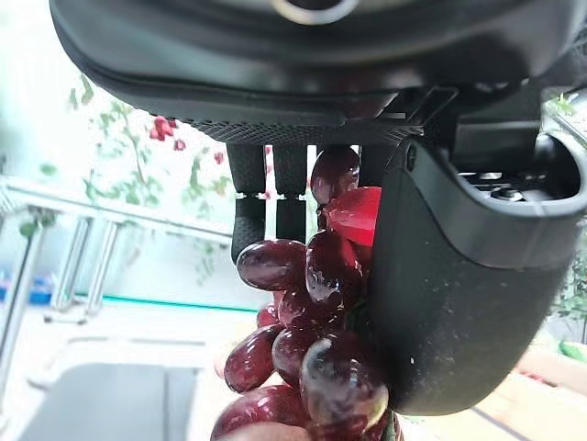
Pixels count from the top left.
Please tell me the depth of the spot at (268, 257) as seen from the camera.
Answer: About 10.3cm.
Please tell me the depth of the spot at (377, 28) as seen from the camera.
Answer: About 4.6cm.
Please tell me the depth of the spot at (466, 100) as seen from the camera.
Answer: About 5.8cm.
